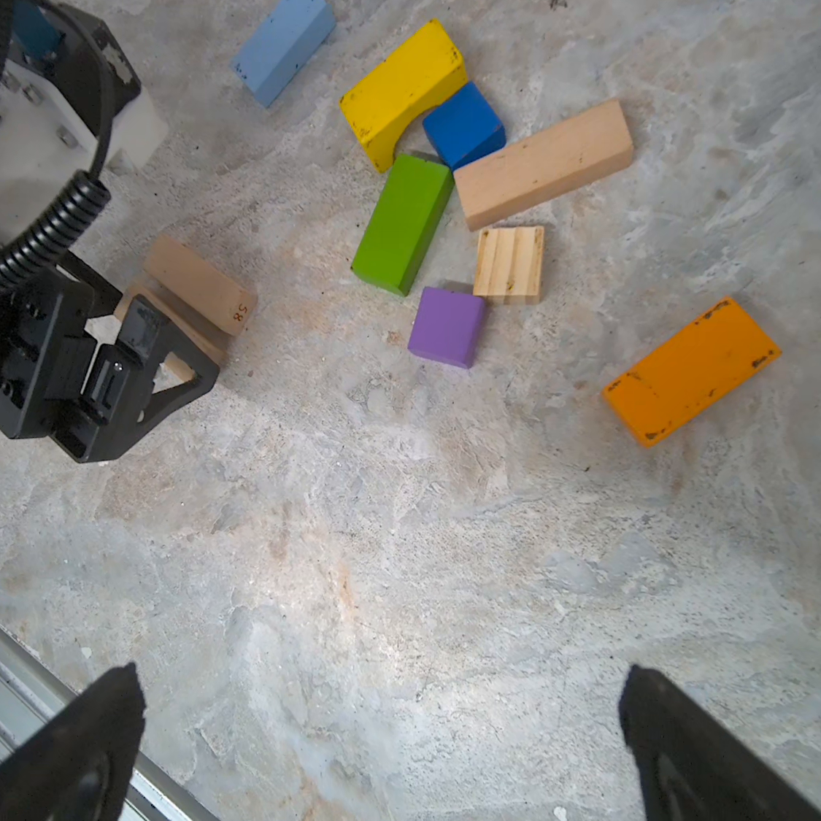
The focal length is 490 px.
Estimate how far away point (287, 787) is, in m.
0.253
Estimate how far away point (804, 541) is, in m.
0.190
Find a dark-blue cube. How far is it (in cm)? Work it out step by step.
Position in the image: (464, 126)
Endpoints: (444, 102), (483, 157)
Apparent size = √((483 - 444)² + (157 - 102)²) = 67 px
Real size ≈ 3.3 cm
Distance = focal length × real size / apparent size = 490 × 3.3 / 67 = 24.1 cm
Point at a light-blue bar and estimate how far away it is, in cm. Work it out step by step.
Position in the image: (284, 42)
Endpoints: (260, 24), (306, 62)
Apparent size = √((306 - 260)² + (62 - 24)²) = 60 px
Real size ≈ 3.3 cm
Distance = focal length × real size / apparent size = 490 × 3.3 / 60 = 26.9 cm
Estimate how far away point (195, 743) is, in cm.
27.4
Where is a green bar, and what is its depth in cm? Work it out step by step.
Position in the image: (404, 225)
Endpoints: (374, 210), (433, 235)
Apparent size = √((433 - 374)² + (235 - 210)²) = 64 px
Real size ≈ 3.3 cm
Distance = focal length × real size / apparent size = 490 × 3.3 / 64 = 25.3 cm
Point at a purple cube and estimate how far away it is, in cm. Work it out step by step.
Position in the image: (446, 327)
Endpoints: (438, 361), (456, 292)
Apparent size = √((456 - 438)² + (361 - 292)²) = 71 px
Real size ≈ 3.2 cm
Distance = focal length × real size / apparent size = 490 × 3.2 / 71 = 22.1 cm
